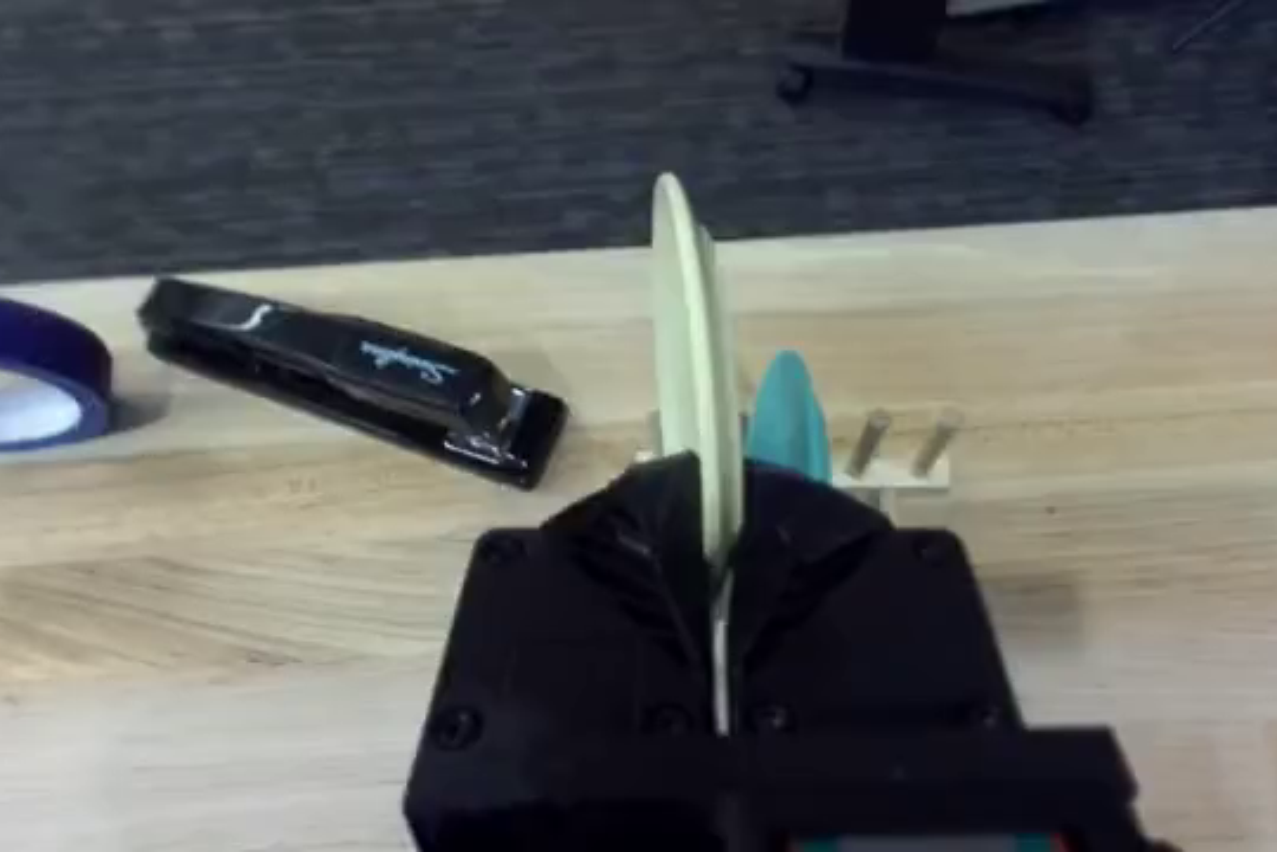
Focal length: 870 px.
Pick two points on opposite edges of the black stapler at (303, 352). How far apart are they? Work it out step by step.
Physical size ≈ 17.4 cm
Edges: (149, 297), (555, 442)
Size in the image = √((555 − 149)² + (442 − 297)²) = 431 px
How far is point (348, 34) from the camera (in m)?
1.579
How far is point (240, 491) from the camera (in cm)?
36.1
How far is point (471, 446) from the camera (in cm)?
35.1
